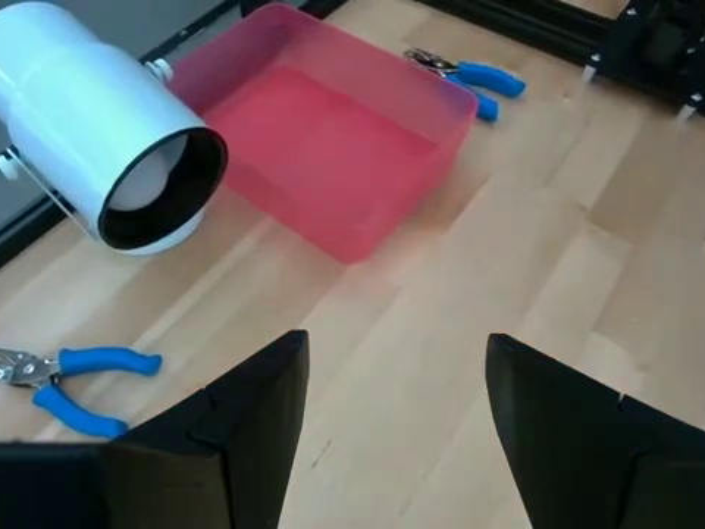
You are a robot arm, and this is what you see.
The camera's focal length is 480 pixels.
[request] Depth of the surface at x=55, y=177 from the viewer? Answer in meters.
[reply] About 0.302 meters
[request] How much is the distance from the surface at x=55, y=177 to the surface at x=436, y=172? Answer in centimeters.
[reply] About 29.8 centimeters
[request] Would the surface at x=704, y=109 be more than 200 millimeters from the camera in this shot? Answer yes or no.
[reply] Yes
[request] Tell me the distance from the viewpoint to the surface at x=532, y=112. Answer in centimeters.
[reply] About 50.7 centimeters
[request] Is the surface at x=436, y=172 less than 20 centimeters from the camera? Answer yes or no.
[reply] No
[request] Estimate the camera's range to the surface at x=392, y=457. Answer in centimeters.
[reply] About 32.3 centimeters
